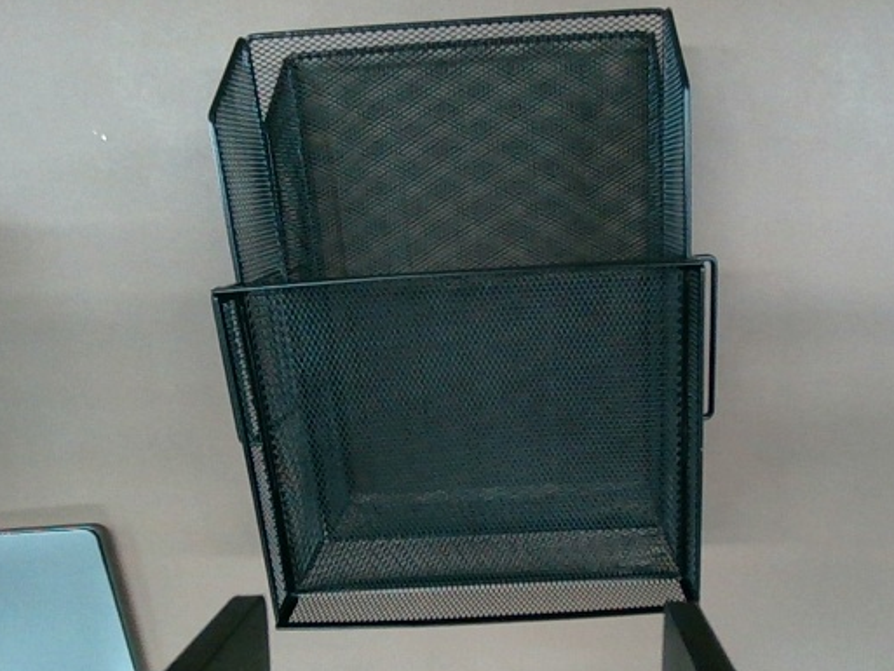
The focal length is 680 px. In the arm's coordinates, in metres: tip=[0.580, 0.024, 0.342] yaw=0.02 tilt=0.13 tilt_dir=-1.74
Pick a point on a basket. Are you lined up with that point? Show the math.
Basket: pixel (471, 443)
Where the gripper would land: (508, 342)
Offset right in the image ~ -0.029 m
Offset up in the image ~ -0.079 m
Image right, in the arm's axes = (cos(yaw), sin(yaw)) = (cos(0.02), sin(0.02)) = (1.000, 0.020)
Image up, in the arm's axes = (-sin(yaw), cos(yaw)) = (-0.020, 1.000)
Move = offset right * image right + offset up * image up = -0.029 * (1.000, 0.020) + (-0.079) * (-0.020, 1.000) = (-0.027, -0.080) m
Target = tip + move = (0.580, 0.024) + (-0.027, -0.080) = (0.553, -0.056) m
Distance to move = sqrt((-0.027)**2 + (-0.080)**2) = 0.084 m
Lined up (within 0.02 m)? 0.084 >= 0.02, so no
